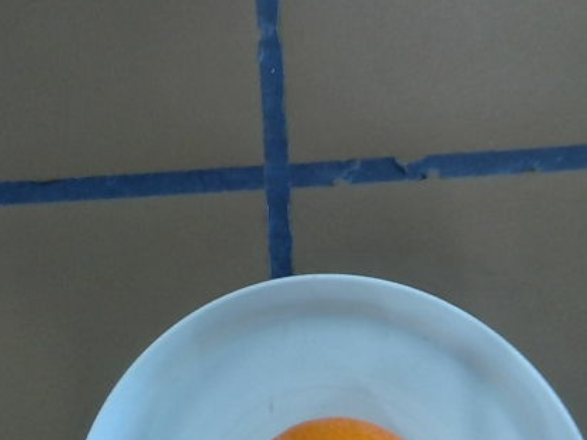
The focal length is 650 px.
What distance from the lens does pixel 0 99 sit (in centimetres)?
27.0

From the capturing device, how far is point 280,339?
0.24 m

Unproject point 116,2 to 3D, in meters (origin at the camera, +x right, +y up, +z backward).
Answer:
(-0.075, 0.093, -0.272)

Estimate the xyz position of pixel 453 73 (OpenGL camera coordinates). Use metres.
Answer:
(0.064, 0.059, -0.261)

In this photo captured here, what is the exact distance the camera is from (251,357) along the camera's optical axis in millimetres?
245

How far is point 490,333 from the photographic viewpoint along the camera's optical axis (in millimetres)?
232

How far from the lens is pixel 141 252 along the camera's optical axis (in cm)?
26.1

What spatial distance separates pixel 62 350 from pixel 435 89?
7.16 inches

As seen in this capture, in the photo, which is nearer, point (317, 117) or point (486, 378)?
point (486, 378)

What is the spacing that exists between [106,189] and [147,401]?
8.6 cm

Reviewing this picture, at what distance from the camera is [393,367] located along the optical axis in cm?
24.5

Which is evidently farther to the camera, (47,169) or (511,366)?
(47,169)

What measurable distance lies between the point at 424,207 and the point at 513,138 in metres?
0.04

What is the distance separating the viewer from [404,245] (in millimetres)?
255

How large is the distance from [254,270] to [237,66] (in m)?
0.08

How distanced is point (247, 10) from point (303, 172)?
73 mm

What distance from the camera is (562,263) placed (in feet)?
0.82

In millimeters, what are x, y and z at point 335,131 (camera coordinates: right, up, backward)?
(17, 36, -261)

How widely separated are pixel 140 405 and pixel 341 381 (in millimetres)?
75

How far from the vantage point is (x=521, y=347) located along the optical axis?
0.25m
